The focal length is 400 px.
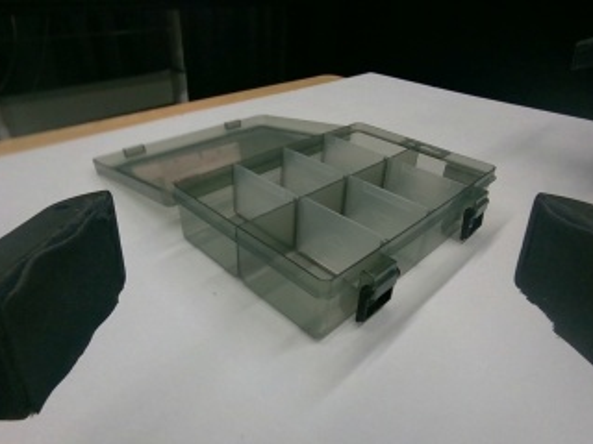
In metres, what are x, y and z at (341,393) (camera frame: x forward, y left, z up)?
(0.179, -0.020, -0.076)

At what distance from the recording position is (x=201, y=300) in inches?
8.82

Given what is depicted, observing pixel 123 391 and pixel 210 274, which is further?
pixel 210 274

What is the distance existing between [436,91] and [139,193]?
54.1cm

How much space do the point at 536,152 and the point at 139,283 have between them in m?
0.433

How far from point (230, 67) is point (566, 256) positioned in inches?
71.82

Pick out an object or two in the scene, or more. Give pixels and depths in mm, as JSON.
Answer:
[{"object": "box", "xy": [334, 230], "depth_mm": 232}]

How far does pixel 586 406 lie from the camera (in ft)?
0.589

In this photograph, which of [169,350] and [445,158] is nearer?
[169,350]

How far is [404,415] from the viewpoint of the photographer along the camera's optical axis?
17.1 centimetres

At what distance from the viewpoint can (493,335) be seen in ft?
0.696

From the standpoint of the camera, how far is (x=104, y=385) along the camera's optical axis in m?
0.175

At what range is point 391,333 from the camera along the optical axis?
210mm

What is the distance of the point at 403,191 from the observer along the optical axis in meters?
0.302

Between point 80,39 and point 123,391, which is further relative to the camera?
point 80,39

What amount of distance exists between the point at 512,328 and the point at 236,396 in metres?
0.151

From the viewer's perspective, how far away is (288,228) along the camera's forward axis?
9.85 inches

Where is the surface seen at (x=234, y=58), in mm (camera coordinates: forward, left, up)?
(1724, 268, 706)
